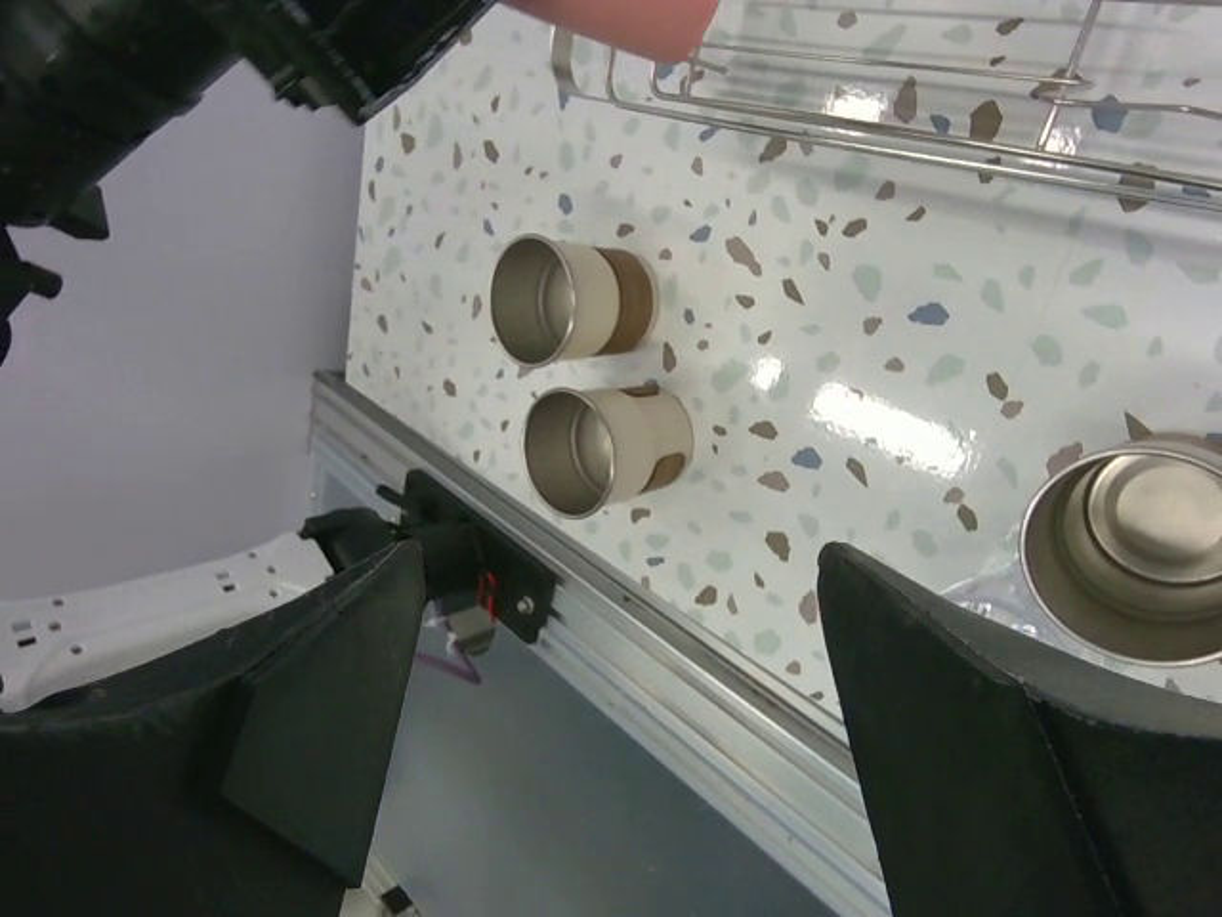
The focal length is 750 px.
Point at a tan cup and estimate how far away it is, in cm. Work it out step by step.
Position in the image: (587, 449)
Opposite edges: (525, 456), (691, 449)
Span in pixels = √((691 - 525)² + (456 - 449)²) = 166 px
True span ≈ 10.4 cm
Depth = focal length × true span / span in pixels = 750 × 10.4 / 166 = 47.0 cm
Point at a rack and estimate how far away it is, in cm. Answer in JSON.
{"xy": [766, 81], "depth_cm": 41.0}
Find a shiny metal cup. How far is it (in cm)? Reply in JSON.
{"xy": [1121, 533], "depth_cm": 32.9}
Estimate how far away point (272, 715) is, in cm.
8.5
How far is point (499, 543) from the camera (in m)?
0.616
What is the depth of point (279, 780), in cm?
8.7
